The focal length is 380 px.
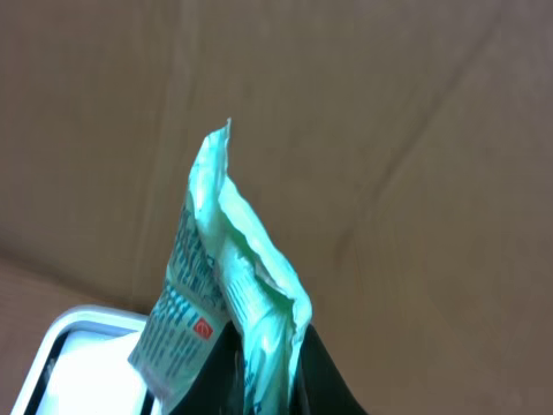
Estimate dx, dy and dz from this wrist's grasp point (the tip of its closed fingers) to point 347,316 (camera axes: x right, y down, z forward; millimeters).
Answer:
(56, 51, 199)

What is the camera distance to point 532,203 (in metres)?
0.205

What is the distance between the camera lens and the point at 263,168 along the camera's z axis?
0.235 metres

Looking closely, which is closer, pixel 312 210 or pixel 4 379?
pixel 312 210

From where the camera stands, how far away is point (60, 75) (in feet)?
0.765

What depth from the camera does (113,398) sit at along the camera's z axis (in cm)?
23.7

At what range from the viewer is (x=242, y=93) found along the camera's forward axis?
0.210 m

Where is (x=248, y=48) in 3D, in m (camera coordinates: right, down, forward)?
(-0.015, -0.083, 0.195)

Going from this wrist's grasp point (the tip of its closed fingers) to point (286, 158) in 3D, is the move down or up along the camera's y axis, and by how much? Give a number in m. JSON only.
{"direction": "up", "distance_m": 0.064}

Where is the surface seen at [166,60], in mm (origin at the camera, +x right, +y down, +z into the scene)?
(-62, -83, 209)

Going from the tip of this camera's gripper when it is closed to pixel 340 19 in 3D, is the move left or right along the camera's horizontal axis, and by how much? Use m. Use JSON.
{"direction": "right", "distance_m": 0.030}

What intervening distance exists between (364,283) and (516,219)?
0.105 m

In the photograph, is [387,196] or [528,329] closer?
[387,196]

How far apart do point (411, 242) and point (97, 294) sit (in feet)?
0.979

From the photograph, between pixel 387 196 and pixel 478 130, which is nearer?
pixel 478 130

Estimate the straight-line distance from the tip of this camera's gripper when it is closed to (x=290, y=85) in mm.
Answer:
145

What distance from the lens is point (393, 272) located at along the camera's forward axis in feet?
0.842

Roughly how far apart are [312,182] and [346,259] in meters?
0.065

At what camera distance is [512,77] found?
172mm

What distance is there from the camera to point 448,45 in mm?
171

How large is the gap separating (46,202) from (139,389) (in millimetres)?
171

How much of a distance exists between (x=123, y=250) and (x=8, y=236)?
129 mm

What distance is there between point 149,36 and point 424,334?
27.7 centimetres

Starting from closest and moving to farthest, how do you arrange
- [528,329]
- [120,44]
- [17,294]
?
1. [120,44]
2. [528,329]
3. [17,294]

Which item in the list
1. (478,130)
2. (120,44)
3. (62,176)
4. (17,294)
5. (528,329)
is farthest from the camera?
(17,294)

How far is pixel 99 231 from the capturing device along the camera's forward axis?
0.310m

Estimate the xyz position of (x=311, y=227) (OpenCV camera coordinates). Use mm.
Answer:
(24, 14, 252)
